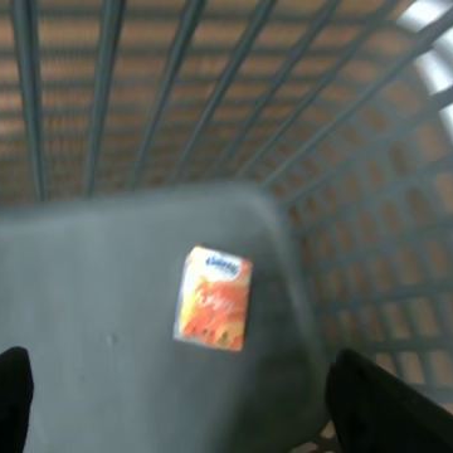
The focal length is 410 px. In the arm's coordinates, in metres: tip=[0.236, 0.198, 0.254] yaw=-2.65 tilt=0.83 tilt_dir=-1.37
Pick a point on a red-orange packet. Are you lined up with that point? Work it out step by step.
Red-orange packet: pixel (215, 285)
Spot straight below the gripper: (79, 367)
Offset right in the image: about 0.103 m
Offset up in the image: about 0.066 m
Image right, in the arm's axes = (cos(yaw), sin(yaw)) = (cos(-2.65), sin(-2.65)) = (-0.882, -0.472)
Image up, in the arm's axes = (-sin(yaw), cos(yaw)) = (0.472, -0.882)
Move = offset right * image right + offset up * image up = 0.103 * (-0.882, -0.472) + 0.066 * (0.472, -0.882) = (-0.060, -0.107) m
New position = tip + move = (0.236, 0.198) + (-0.060, -0.107) = (0.176, 0.091) m
Distance to move = sqrt((-0.060)^2 + (-0.107)^2) = 0.123 m
Lined up (within 0.02 m)? 0.123 >= 0.02, so no
